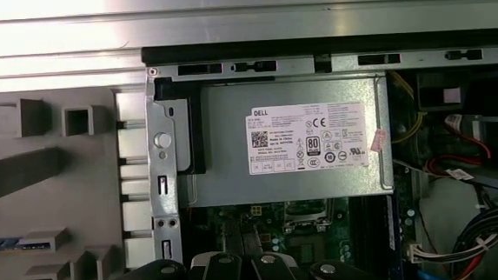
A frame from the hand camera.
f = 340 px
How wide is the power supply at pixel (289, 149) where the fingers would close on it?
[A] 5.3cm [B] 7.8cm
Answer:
B
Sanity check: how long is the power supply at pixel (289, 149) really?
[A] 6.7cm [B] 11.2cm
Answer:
B
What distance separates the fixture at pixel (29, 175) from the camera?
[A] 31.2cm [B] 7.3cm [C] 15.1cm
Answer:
A
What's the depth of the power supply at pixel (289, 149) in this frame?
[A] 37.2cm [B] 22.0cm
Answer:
B
